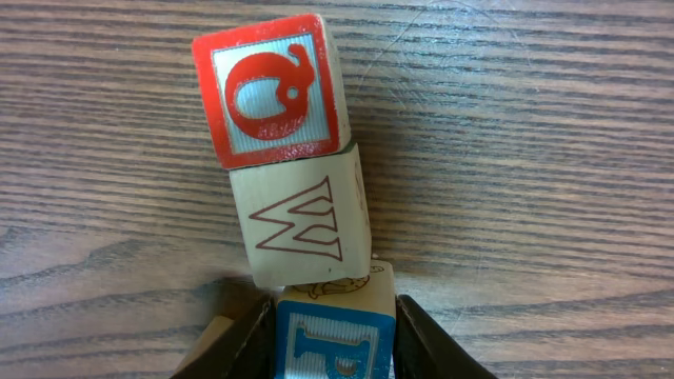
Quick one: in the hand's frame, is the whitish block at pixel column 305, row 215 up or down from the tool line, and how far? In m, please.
up: 0.032 m
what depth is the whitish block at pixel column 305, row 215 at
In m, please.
about 0.080 m
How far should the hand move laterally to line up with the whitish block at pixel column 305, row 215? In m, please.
left: 0.006 m
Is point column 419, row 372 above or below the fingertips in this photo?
below
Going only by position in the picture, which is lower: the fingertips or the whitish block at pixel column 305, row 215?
the fingertips
